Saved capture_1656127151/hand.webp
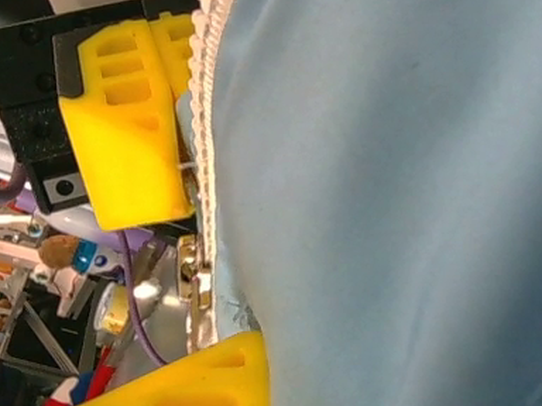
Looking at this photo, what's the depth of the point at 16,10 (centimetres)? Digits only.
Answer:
22.6
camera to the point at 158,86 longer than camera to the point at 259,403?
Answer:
yep
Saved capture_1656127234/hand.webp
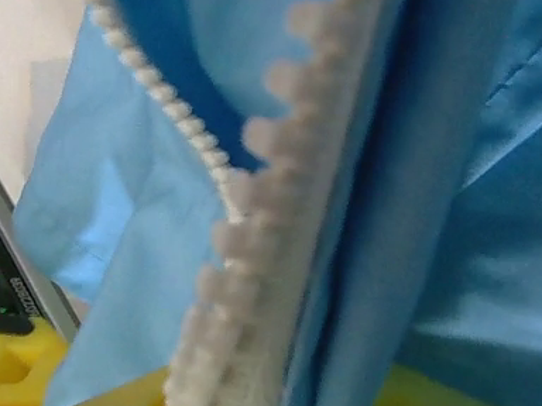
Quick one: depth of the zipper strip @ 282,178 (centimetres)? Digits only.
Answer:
5.1
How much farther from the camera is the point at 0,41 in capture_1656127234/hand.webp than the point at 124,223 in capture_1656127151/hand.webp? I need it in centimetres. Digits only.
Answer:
15.1
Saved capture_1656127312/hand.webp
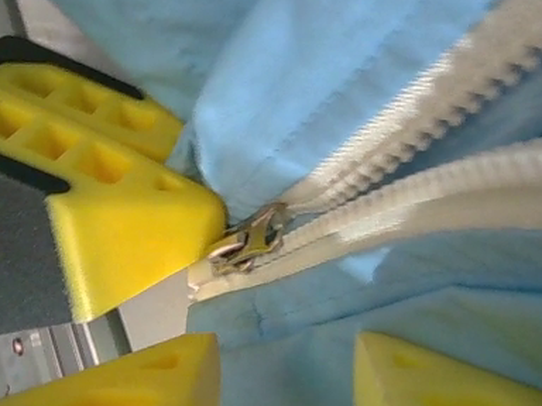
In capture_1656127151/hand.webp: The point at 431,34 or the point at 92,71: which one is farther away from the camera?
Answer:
point at 92,71
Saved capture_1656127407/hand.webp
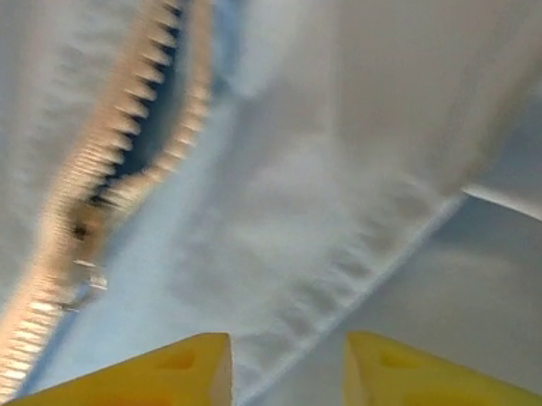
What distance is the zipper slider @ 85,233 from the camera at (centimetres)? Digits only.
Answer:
12.8
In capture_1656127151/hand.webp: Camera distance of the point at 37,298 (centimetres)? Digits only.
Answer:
355.4
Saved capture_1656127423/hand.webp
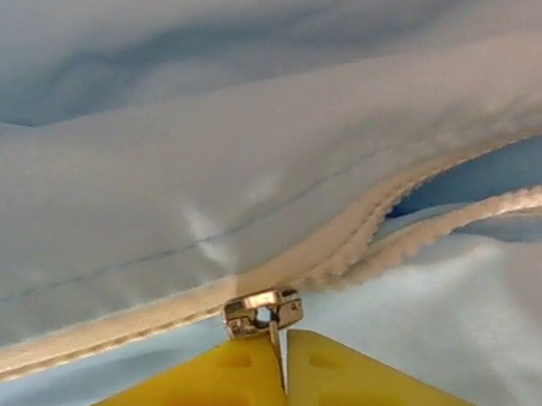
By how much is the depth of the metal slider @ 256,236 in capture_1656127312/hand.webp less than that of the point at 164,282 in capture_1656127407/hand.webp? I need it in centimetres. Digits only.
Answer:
2.2
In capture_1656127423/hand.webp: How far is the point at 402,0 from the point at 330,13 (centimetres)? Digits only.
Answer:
1.8
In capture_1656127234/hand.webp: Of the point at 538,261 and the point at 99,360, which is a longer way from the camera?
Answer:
point at 99,360
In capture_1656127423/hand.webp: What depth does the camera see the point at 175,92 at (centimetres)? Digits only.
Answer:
13.1
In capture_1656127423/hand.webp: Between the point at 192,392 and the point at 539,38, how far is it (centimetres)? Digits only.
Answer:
11.5
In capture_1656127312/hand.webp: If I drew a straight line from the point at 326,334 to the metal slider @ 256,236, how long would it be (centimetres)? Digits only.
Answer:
2.7
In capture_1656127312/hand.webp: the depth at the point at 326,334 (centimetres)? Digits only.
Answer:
10.7
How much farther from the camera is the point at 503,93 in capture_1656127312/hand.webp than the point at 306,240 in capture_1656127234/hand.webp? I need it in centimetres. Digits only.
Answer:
2.5
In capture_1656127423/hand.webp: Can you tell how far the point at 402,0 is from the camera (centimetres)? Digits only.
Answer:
13.0
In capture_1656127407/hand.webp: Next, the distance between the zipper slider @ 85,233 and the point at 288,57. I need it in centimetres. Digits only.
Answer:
6.1
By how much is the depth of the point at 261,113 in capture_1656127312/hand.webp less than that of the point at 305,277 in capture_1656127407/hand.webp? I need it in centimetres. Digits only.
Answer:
2.0
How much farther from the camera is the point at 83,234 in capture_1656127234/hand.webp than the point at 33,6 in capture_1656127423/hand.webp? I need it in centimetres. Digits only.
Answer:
4.2
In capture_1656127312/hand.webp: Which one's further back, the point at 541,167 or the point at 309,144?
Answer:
point at 309,144
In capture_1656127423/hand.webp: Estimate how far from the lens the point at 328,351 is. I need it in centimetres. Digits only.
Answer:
8.4
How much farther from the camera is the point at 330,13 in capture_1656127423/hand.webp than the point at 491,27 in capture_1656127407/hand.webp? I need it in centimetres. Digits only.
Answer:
3.8
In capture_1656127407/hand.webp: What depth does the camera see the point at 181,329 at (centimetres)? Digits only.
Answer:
14.8
